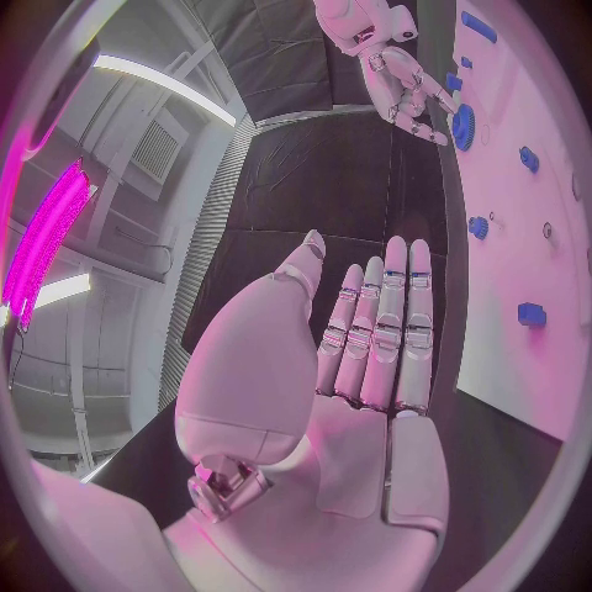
The spot at pixel (184, 168) appears at a camera distance of 1.35m.
The actual distance between the spot at pixel (329, 188) and the spot at pixel (195, 193) is close to 1.34m.
Between the spot at pixel (327, 234) and the spot at pixel (250, 260), the lens is nearest to the spot at pixel (327, 234).
The Euclidean distance from the spot at pixel (157, 232) to the spot at pixel (327, 234) measures 1.72m.
